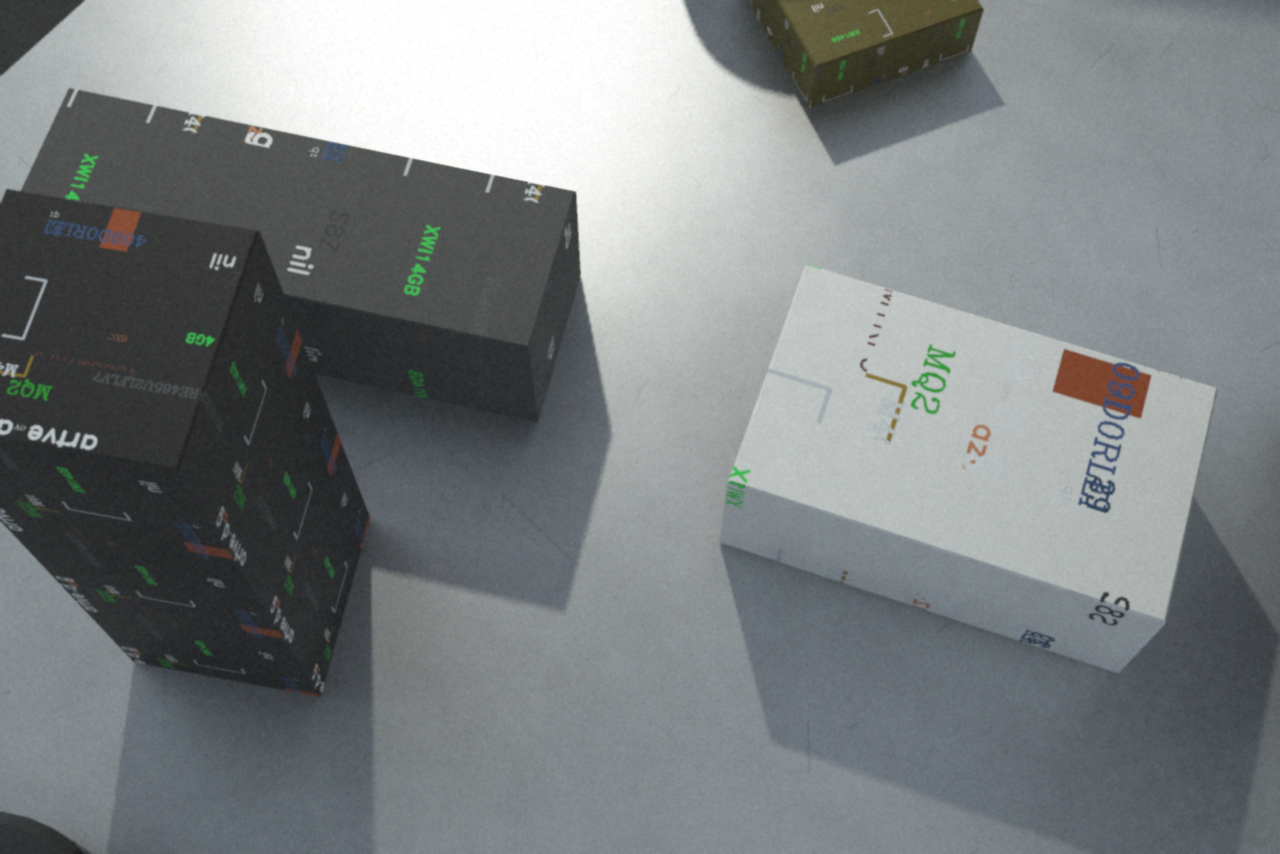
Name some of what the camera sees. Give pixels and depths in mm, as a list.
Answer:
- box [172,441]: 411 mm

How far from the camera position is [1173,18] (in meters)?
0.73

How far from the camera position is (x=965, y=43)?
2.336 feet

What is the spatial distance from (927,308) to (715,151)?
14.5 centimetres

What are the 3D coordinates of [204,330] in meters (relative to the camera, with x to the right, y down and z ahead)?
(-0.113, -0.025, 0.424)

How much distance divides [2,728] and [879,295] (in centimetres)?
35.6

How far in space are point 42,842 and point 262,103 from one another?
0.33m

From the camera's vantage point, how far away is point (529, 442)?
640 mm

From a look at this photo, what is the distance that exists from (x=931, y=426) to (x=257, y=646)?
0.24 m

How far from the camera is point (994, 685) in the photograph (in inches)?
23.60

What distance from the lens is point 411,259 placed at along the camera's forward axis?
601mm

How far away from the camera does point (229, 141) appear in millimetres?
622

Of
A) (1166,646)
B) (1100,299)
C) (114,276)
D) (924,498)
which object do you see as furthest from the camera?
(1100,299)

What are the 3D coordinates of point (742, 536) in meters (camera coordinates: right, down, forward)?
(0.038, 0.041, 0.608)

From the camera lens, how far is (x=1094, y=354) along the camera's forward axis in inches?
23.23

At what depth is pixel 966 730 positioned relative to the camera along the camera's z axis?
59.2 cm

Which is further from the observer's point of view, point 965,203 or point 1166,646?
point 965,203

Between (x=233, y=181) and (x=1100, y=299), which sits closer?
(x=233, y=181)
